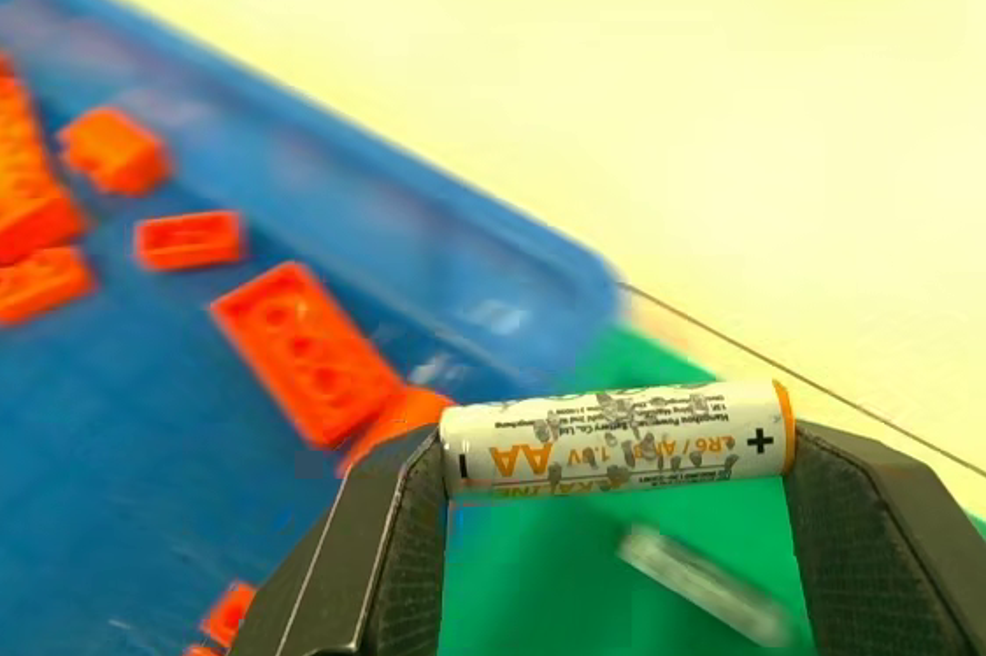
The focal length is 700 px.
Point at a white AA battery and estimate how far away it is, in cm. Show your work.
Pixel: (616, 441)
Opposite edges: (446, 453), (794, 426)
Apparent size = √((794 − 446)² + (453 − 426)²) = 349 px
Actual size ≈ 4.7 cm
Depth = focal length × actual size / apparent size = 700 × 4.7 / 349 = 9.4 cm
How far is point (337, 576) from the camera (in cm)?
6.6
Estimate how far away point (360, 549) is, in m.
0.07
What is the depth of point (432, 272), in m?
0.22
